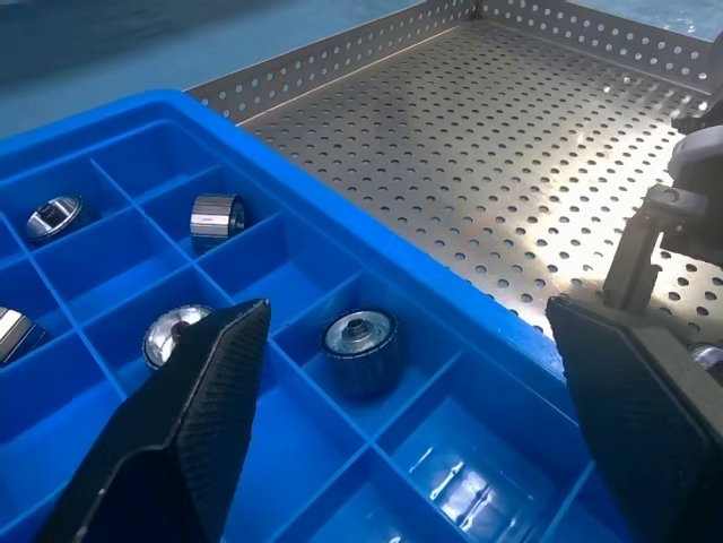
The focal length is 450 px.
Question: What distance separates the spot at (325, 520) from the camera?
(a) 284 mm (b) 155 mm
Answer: (b)

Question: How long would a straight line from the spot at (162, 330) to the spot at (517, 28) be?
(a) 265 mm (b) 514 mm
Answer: (b)

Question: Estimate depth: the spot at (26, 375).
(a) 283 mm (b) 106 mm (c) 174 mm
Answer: (c)

